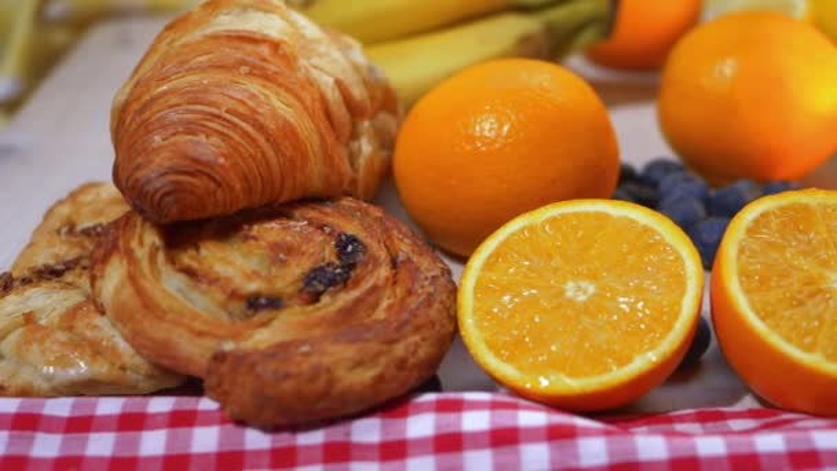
gripper aperture needed for the orange segment at (x=583, y=302), in millimetres? Answer in JSON.
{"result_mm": 72}
So how far away from us is the blueberry at (x=697, y=344) in this picture, in millimetres? Answer in JSON.
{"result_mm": 437}
Which of the orange segment at (x=583, y=302) and the pile of blueberry at (x=691, y=199) is the camera farther from? Answer in JSON.
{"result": "pile of blueberry"}
Measure the blueberry at (x=697, y=344) for me, longest side. I need it in millimetres. Answer in JSON.
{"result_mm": 16}
At what distance from the camera does the whole orange at (x=501, y=148) appear, in millimetres? Answer in JSON.
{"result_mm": 461}
